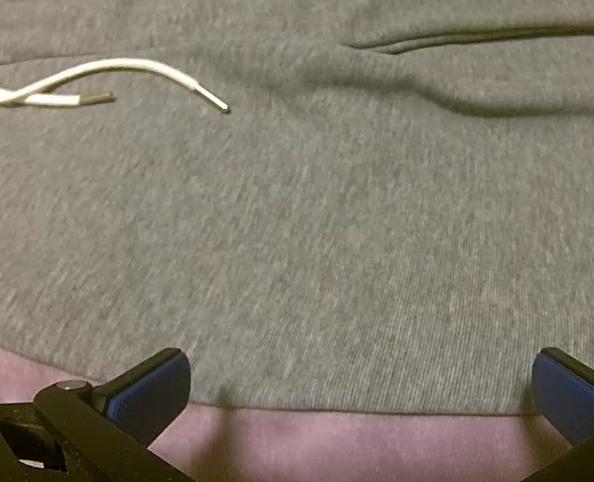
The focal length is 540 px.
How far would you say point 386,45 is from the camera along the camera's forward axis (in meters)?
0.312

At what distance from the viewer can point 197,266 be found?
0.235m

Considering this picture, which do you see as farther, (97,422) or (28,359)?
(28,359)

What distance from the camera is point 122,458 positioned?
0.248 ft

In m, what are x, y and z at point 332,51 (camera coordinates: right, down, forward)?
(0.019, -0.106, 0.294)

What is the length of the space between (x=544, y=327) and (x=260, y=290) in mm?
119

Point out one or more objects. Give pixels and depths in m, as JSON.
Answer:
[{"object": "white drawstring", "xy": [62, 99], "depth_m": 0.302}]

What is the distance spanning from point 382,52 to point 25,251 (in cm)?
22.5

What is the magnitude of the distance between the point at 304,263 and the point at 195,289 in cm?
4.8

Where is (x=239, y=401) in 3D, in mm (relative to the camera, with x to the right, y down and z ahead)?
(-23, 61, 202)

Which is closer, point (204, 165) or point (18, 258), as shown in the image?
point (18, 258)

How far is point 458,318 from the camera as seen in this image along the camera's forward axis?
8.33 inches

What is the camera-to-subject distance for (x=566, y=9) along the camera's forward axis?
326mm

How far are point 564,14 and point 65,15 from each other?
1.180 ft

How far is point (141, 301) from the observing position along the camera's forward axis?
0.219m

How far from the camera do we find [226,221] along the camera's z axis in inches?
9.87

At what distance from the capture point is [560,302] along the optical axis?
21.1 centimetres

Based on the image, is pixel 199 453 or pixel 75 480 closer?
pixel 75 480
